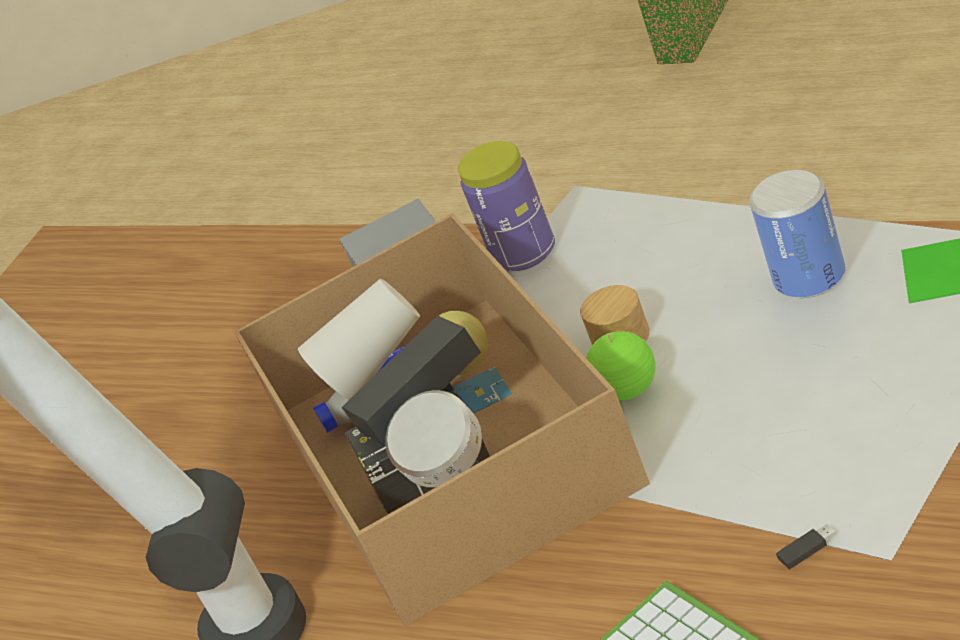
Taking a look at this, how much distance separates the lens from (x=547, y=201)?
11.006 feet

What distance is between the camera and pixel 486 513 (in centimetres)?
160.4

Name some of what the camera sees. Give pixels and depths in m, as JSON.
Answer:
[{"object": "can", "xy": [433, 438], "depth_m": 1.641}, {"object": "block", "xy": [411, 375], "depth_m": 1.692}]

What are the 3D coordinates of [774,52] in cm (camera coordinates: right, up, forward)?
(56.9, 51.7, 349.4)

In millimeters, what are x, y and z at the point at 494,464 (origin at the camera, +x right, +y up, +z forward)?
(13, -126, 1581)

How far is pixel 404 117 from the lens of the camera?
12.362 feet

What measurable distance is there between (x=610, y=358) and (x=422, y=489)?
219 mm

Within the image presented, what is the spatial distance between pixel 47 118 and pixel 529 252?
2623 millimetres

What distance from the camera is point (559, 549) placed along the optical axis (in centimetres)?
164.0

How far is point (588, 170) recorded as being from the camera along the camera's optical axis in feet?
11.120

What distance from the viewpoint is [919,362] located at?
65.89 inches

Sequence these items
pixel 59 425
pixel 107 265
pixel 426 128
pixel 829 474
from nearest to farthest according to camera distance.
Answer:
pixel 59 425, pixel 829 474, pixel 107 265, pixel 426 128

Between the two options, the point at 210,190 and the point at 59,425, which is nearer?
the point at 59,425

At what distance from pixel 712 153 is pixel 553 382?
1565mm

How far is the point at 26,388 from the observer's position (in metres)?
1.468

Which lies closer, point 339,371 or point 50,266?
point 339,371

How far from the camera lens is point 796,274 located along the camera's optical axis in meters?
1.775

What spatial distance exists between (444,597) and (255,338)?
389 millimetres
